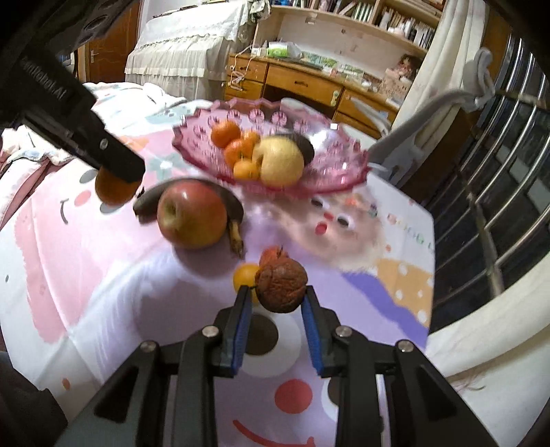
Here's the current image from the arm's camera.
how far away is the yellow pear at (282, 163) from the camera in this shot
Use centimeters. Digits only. 23.0
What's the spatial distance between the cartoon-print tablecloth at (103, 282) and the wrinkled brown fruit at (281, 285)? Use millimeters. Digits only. 190
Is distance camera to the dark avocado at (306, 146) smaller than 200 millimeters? nope
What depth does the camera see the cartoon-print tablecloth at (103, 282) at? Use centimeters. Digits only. 15.9
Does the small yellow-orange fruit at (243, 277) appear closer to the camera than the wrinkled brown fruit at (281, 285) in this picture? nope
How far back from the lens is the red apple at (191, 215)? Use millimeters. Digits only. 169
